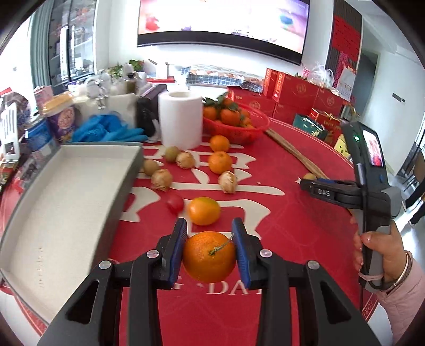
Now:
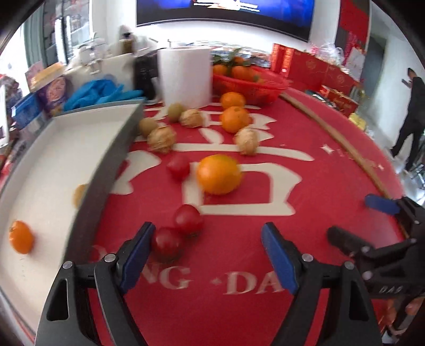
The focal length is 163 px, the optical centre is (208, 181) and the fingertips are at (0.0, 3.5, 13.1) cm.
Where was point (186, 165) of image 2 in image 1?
[180, 203]
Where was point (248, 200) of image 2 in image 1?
[226, 229]
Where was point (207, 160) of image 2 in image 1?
[195, 201]
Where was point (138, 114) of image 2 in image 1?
[141, 155]
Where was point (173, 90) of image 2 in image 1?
[170, 134]
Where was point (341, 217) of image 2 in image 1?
[303, 241]
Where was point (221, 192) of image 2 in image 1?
[204, 224]
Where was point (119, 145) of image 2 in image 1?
[127, 182]
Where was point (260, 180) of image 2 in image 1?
[237, 213]
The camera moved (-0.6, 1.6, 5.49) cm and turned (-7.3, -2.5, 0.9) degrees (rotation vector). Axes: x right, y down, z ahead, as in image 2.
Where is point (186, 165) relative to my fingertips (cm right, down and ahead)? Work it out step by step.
Same point in image 1: (180, 203)
Lens distortion: small
Without the rotation = (180, 203) rotated by (7.3, 2.5, -0.9) degrees = (188, 182)
Parallax in y = 182 − 165 = 17 px
Pixels from centre = 182 − 181 = 1 px
Depth = (focal length × move down − pixels from centre × move ahead) ÷ parallax = (163 × 1.6 − 1 × 5.49) ÷ 17 = (260.8 − 5.49) ÷ 17 = 255.31 ÷ 17 = 15.0 cm
Right of the camera = (x − centre x) × depth ÷ focal length = (186 − 208) × 15.0 ÷ 163 = -2.0 cm
Down from the camera = (y − centre y) × depth ÷ focal length = (165 − 181) × 15.0 ÷ 163 = -1.5 cm
From the fingertips = (right, down, depth) − fingertips = (-2.0, -1.5, 15.0) − (0.0, 3.5, 13.1) = (-2.0, -5.0, 1.9) cm
Would the fingertips close on that exact spot? no
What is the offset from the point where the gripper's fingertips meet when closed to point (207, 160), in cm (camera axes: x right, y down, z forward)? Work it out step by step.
Same point in image 1: (195, 201)
Lens distortion: small
Without the rotation = (195, 201) rotated by (7.3, 2.5, -0.9) degrees = (202, 180)
Parallax in y = 180 − 160 = 20 px
Pixels from centre = 180 − 181 = -1 px
Depth = (focal length × move down − pixels from centre × move ahead) ÷ parallax = (163 × 1.6 − (-1) × 5.49) ÷ 20 = (260.8 − (-5.49)) ÷ 20 = 266.29 ÷ 20 = 13.3 cm
Right of the camera = (x − centre x) × depth ÷ focal length = (207 − 208) × 13.3 ÷ 163 = -0.1 cm
Down from the camera = (y − centre y) × depth ÷ focal length = (160 − 181) × 13.3 ÷ 163 = -1.7 cm
From the fingertips = (right, down, depth) − fingertips = (-0.1, -1.7, 13.3) − (0.0, 3.5, 13.1) = (-0.1, -5.2, 0.2) cm
Would the fingertips close on that exact spot? no
